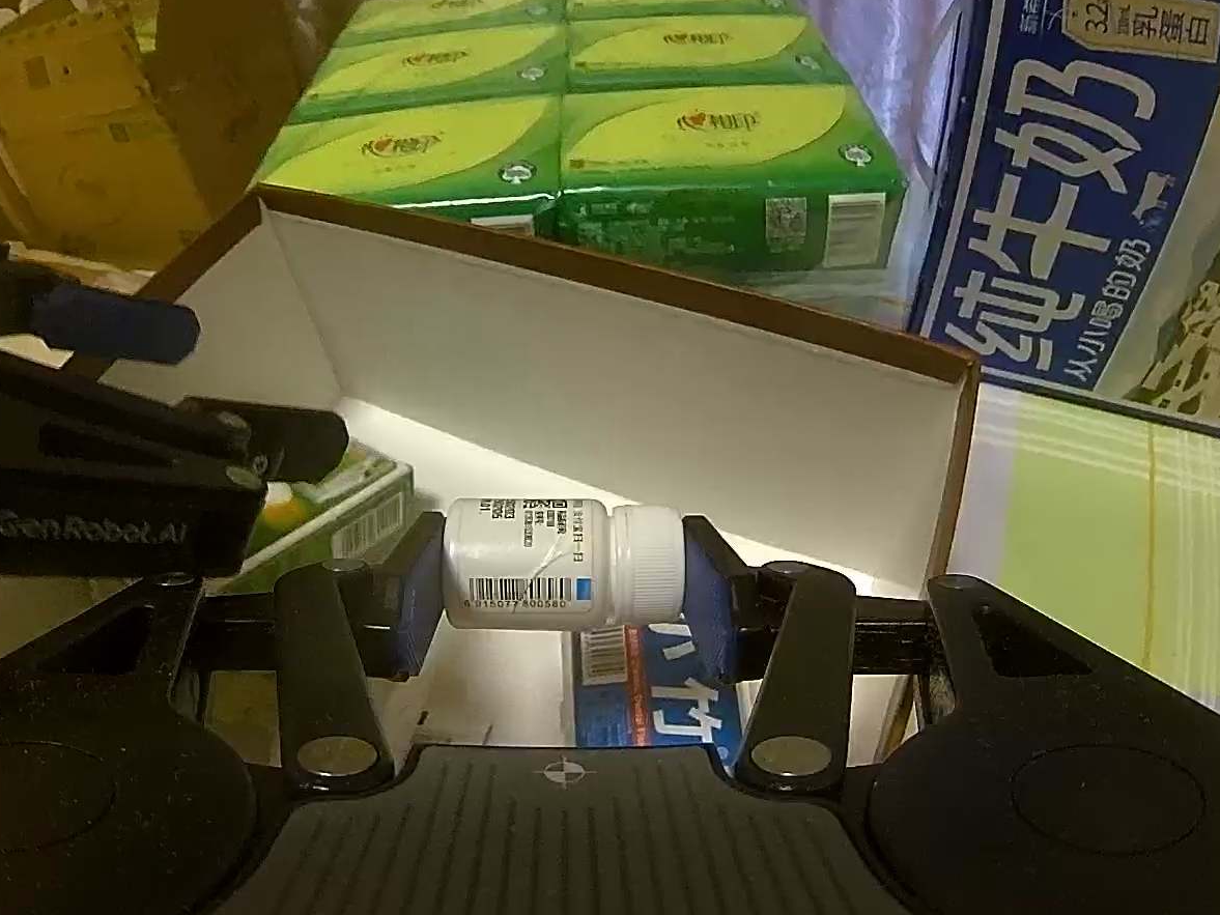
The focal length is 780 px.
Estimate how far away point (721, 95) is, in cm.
31.3
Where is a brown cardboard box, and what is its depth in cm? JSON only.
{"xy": [136, 109], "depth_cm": 78.8}
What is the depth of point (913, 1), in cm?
104.0
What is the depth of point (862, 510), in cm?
23.2
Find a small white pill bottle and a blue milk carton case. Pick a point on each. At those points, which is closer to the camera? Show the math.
Small white pill bottle: pixel (521, 563), depth ≈ 13.0 cm
Blue milk carton case: pixel (1166, 217), depth ≈ 21.9 cm
Comparison: 13.0 < 21.9
Answer: small white pill bottle
